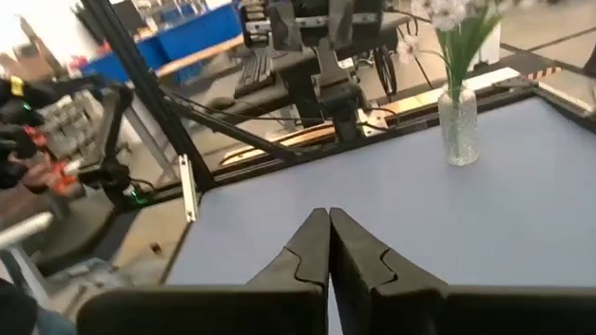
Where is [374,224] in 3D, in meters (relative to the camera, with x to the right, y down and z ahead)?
(0.117, 0.088, 0.470)

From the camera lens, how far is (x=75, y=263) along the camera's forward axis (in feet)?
4.416

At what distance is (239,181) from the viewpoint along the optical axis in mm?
729

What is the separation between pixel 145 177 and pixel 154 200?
250.5 cm

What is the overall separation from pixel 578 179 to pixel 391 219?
0.252 m

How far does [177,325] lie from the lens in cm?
3.5

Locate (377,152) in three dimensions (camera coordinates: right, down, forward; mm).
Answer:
(164, -31, 630)

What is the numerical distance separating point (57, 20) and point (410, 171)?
410.6 centimetres

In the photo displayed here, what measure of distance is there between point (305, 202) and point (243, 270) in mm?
167

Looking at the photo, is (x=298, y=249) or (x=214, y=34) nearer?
(x=298, y=249)

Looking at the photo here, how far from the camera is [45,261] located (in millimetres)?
1317

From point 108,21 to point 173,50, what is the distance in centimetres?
171.6

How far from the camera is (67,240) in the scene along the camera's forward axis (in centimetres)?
140.8

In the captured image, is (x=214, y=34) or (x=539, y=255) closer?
(x=539, y=255)

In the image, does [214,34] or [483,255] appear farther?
[214,34]

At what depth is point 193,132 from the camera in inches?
28.76

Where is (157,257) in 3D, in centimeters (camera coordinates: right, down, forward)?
(-86.2, 55.3, 186.7)

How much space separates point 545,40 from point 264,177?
3.269 metres

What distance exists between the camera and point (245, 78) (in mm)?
1201

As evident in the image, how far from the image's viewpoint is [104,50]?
2117 mm

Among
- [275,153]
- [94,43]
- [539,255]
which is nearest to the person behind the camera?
[539,255]

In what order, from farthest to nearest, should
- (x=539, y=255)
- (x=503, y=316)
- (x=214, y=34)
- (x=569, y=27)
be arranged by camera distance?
(x=569, y=27) → (x=214, y=34) → (x=539, y=255) → (x=503, y=316)

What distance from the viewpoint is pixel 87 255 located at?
1.345m
